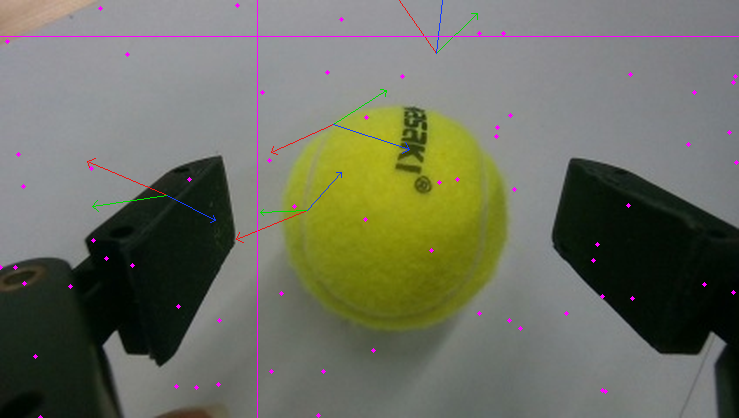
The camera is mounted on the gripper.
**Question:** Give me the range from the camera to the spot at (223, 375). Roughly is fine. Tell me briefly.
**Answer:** The depth of the spot at (223, 375) is 0.12 meters.

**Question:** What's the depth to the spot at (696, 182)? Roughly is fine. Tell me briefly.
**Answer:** The camera depth at the spot at (696, 182) is 0.18 meters.

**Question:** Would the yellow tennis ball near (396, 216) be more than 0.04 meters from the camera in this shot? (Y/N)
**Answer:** Y

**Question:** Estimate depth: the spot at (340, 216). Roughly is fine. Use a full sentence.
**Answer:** The spot at (340, 216) lies at roughly 0.09 meters from the camera.

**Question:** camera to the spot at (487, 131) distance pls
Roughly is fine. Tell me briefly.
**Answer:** The spot at (487, 131) sits 0.18 meters from the camera.

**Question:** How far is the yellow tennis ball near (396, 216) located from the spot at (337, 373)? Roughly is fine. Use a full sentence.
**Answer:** The Euclidean distance from the yellow tennis ball near (396, 216) to the spot at (337, 373) measures 0.07 meters.

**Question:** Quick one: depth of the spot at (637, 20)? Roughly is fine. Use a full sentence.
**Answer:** From the lens, the spot at (637, 20) is about 0.23 meters away.

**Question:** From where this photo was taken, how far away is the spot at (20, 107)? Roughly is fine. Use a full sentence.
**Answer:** The spot at (20, 107) appears at a camera distance of 0.15 meters.

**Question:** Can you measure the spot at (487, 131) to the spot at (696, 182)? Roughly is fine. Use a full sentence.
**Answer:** The straight-line distance between the spot at (487, 131) and the spot at (696, 182) is 0.11 meters.

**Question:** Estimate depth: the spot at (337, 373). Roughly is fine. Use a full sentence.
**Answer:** From the viewpoint of this photo, the spot at (337, 373) is 0.13 meters away.

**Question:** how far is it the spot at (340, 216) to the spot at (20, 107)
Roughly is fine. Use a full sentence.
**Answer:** The direct distance between the spot at (340, 216) and the spot at (20, 107) works out to 0.16 meters.

